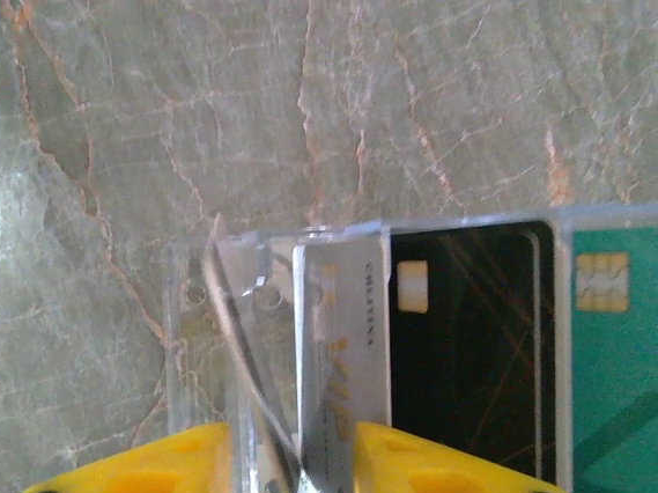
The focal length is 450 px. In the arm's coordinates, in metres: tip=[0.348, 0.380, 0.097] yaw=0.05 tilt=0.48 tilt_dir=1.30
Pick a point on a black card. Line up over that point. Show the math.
Black card: pixel (468, 288)
Spot straight below the gripper: (261, 369)
Error right in the picture ≈ 0.033 m
Error up in the picture ≈ 0.032 m
Picture right, in the arm's axes = (cos(yaw), sin(yaw)) = (cos(0.05), sin(0.05)) = (0.999, 0.050)
Picture up, in the arm's axes = (-sin(yaw), cos(yaw)) = (-0.050, 0.999)
Move = error right · picture right + error up · picture up = 0.033 · (0.999, 0.050) + 0.032 · (-0.050, 0.999) = (0.031, 0.034) m
Target = tip + move = (0.348, 0.380) + (0.031, 0.034) = (0.379, 0.414) m
Distance to move = √(0.031² + 0.034²) = 0.046 m
Lined up already (within 0.02 m)? 0.046 ≥ 0.02, so no
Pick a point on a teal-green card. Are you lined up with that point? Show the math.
Teal-green card: pixel (615, 260)
Spot straight below the gripper: (261, 369)
Error right in the picture ≈ 0.056 m
Error up in the picture ≈ 0.037 m
Picture right, in the arm's axes = (cos(yaw), sin(yaw)) = (cos(0.05), sin(0.05)) = (0.999, 0.050)
Picture up, in the arm's axes = (-sin(yaw), cos(yaw)) = (-0.050, 0.999)
Move = error right · picture right + error up · picture up = 0.056 · (0.999, 0.050) + 0.037 · (-0.050, 0.999) = (0.054, 0.040) m
Target = tip + move = (0.348, 0.380) + (0.054, 0.040) = (0.402, 0.420) m
Distance to move = √(0.054² + 0.040²) = 0.067 m
Lined up (within 0.02 m)? 0.067 ≥ 0.02, so no
